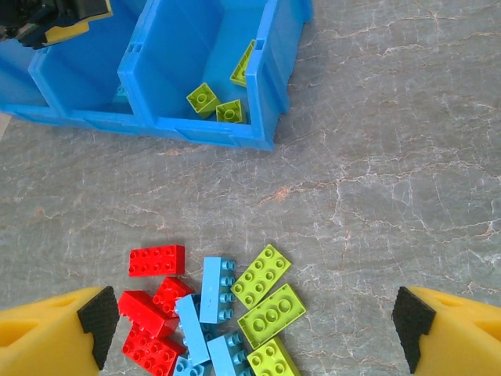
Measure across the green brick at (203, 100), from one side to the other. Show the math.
Physical span ~ 3.2 cm
Endpoints: (194, 108), (213, 94)
Apparent span = sqrt((213 - 194)**2 + (108 - 94)**2) = 24 px
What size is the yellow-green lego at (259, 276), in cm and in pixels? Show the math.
Physical span ~ 6.3 cm
Endpoints: (240, 300), (280, 253)
Apparent span = sqrt((280 - 240)**2 + (300 - 253)**2) = 62 px
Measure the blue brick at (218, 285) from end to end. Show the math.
Physical span ~ 6.2 cm
Endpoints: (216, 323), (220, 257)
Apparent span = sqrt((220 - 216)**2 + (323 - 257)**2) = 66 px
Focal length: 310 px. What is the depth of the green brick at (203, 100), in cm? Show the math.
Depth = focal length * physical span / apparent span = 310 * 3.2 / 24 = 41.3 cm
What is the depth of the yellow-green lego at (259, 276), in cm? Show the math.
Depth = focal length * physical span / apparent span = 310 * 6.3 / 62 = 31.5 cm
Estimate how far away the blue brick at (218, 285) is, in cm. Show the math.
Depth = focal length * physical span / apparent span = 310 * 6.2 / 66 = 29.1 cm
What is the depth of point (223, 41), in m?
0.439
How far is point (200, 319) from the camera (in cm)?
29.9
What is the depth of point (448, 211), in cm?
28.6
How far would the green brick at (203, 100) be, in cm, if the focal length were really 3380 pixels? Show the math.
Depth = focal length * physical span / apparent span = 3380 * 3.2 / 24 = 450.7 cm
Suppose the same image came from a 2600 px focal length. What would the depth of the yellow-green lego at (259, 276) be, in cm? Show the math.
Depth = focal length * physical span / apparent span = 2600 * 6.3 / 62 = 264.2 cm
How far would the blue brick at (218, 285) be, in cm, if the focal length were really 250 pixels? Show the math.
Depth = focal length * physical span / apparent span = 250 * 6.2 / 66 = 23.5 cm
